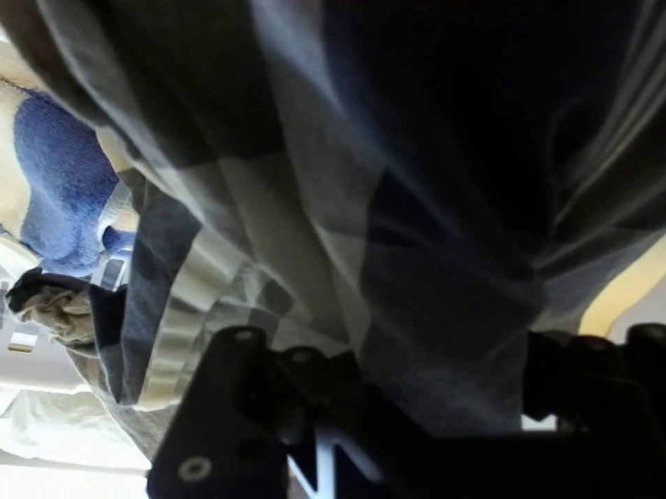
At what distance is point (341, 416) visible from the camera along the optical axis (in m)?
0.097

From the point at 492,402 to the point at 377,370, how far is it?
0.026 m

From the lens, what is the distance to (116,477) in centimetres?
124.4

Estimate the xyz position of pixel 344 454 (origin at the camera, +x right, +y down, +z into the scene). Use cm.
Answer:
(0.2, 3.7, 9.2)

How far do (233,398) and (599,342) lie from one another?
3.42 inches

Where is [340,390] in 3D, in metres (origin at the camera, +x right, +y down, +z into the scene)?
(0.002, 0.029, 0.106)

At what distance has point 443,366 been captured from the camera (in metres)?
0.101

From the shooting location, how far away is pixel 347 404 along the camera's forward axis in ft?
0.330

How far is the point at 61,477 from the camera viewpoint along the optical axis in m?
1.216

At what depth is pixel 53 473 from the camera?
3.981 feet

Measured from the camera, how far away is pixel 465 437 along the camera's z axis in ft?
0.281

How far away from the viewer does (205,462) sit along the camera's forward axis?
8.7cm

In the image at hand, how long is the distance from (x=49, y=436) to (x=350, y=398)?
1.096 meters

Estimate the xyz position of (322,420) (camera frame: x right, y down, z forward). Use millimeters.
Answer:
(-2, 33, 99)

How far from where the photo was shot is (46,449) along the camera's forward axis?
3.465ft
